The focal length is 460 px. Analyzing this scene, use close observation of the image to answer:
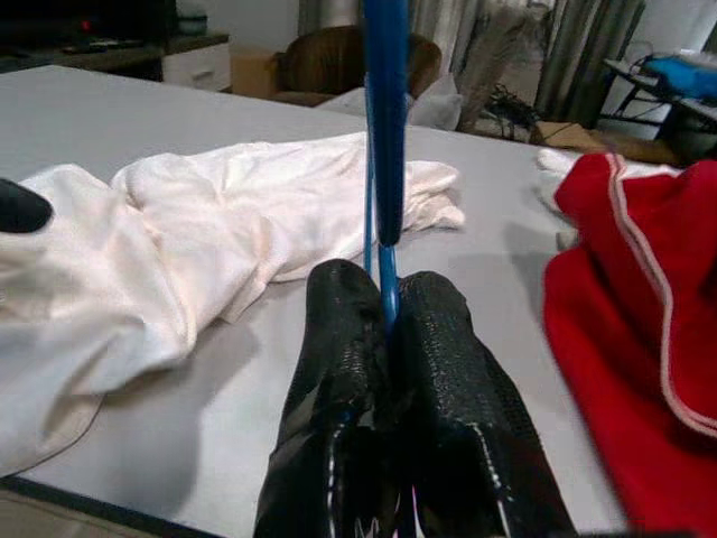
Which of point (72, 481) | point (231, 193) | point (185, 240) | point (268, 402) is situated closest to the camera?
point (72, 481)

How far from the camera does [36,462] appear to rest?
0.616 feet

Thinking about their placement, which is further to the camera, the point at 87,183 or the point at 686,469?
the point at 87,183

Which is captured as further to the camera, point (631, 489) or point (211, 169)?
point (211, 169)

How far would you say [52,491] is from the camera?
18.6 centimetres

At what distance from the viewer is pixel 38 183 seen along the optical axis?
28.1 cm

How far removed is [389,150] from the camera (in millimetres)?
67

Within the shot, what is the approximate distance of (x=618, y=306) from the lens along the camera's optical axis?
0.943 feet

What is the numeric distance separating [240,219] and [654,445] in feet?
1.037

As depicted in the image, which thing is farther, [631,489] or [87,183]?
[87,183]

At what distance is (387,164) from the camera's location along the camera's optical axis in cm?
6.8

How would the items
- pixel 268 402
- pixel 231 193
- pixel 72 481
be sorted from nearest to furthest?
pixel 72 481
pixel 268 402
pixel 231 193

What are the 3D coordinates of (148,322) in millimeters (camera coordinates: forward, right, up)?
(244, -115, -31)

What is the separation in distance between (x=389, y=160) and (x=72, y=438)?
8.07 inches

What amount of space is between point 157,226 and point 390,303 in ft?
0.881

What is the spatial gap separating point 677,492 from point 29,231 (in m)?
0.334

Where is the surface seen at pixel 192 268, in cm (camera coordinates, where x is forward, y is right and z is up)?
(28.8, -10.7, -0.3)

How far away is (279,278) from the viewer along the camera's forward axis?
32.0 cm

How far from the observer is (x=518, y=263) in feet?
1.394

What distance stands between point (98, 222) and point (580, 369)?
0.312 metres

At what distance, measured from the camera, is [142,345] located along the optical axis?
0.767ft

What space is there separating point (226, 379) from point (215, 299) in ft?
0.175

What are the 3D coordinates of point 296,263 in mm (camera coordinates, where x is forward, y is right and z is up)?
(345, -49, 0)
